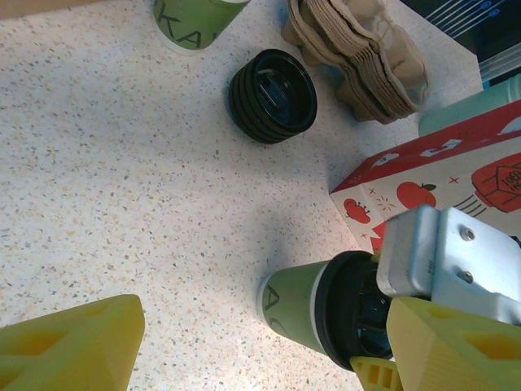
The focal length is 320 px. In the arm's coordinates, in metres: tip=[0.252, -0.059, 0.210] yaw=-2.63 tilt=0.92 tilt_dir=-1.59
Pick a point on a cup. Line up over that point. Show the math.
Cup: pixel (298, 305)
Going straight down, the gripper lands at: (127, 295)
Error right in the image ~ 0.110 m
Error up in the image ~ -0.007 m
Image right, in the arm's axes = (cos(yaw), sin(yaw)) = (cos(-2.63), sin(-2.63)) = (-0.872, -0.490)
Image up, in the arm's axes = (-sin(yaw), cos(yaw)) = (0.490, -0.872)
Move = error right * image right + error up * image up = 0.110 * (-0.872, -0.490) + (-0.007) * (0.490, -0.872) = (-0.099, -0.048) m
Target = tip + move = (0.252, -0.059) + (-0.099, -0.048) = (0.153, -0.107) m
Distance to move = sqrt((-0.099)**2 + (-0.048)**2) = 0.110 m
Lined up before moving (within 0.02 m)? 0.110 >= 0.02, so no
